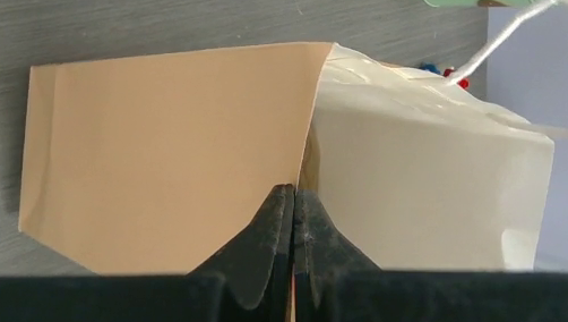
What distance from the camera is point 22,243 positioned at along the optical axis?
0.36 metres

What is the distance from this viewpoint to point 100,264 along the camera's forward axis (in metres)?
0.25

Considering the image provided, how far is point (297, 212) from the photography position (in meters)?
0.12

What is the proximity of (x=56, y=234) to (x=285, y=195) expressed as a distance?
210mm

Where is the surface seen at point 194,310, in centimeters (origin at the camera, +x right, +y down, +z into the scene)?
(-0.6, 1.0, 3.4)

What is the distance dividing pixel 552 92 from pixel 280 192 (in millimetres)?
727

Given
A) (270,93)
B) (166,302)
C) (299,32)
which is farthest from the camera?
(299,32)

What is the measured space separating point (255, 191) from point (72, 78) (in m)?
0.17

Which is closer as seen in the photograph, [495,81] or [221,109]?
[221,109]

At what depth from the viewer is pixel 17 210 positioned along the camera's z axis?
0.36 meters

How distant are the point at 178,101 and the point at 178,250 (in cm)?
6.1

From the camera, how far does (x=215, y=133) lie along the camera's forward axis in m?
0.19

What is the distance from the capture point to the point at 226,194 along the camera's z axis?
0.18 metres

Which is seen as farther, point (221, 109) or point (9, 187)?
point (9, 187)

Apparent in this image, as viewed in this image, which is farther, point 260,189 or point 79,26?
point 79,26

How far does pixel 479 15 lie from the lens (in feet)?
2.30

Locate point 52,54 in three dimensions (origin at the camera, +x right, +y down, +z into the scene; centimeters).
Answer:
(-16.5, -7.6, 34.9)

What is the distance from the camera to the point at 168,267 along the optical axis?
0.681ft

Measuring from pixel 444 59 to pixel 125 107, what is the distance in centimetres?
53.4

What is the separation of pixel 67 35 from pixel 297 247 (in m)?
0.32

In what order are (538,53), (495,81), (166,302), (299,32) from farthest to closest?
(495,81), (538,53), (299,32), (166,302)

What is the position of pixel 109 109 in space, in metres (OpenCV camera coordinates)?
(-0.089, -0.026, 0.250)

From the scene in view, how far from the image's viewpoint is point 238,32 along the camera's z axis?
0.44 m
